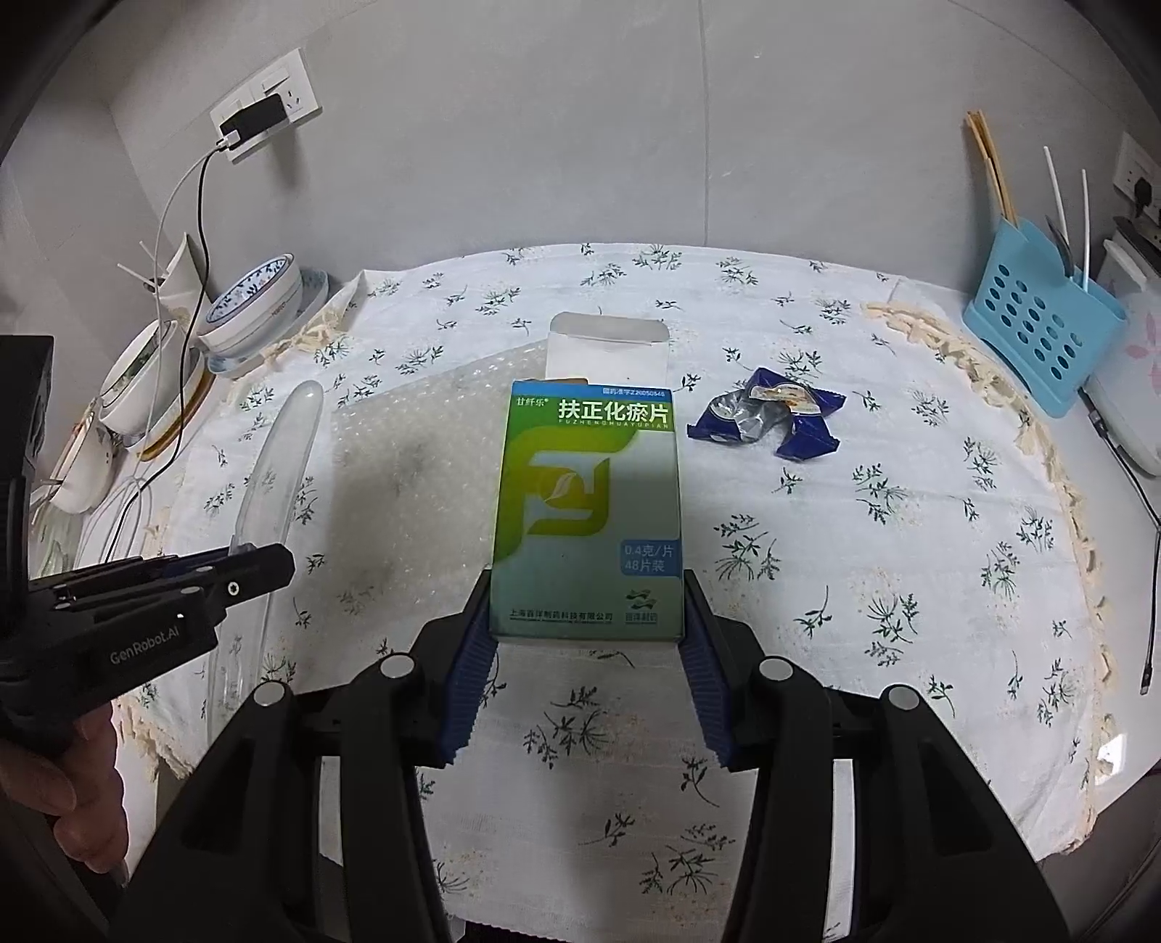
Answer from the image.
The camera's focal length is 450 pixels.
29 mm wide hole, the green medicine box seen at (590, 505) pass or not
No.

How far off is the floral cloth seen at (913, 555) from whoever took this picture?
I'd say 216 mm.

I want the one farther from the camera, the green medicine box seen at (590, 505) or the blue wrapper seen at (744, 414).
It would be the blue wrapper.

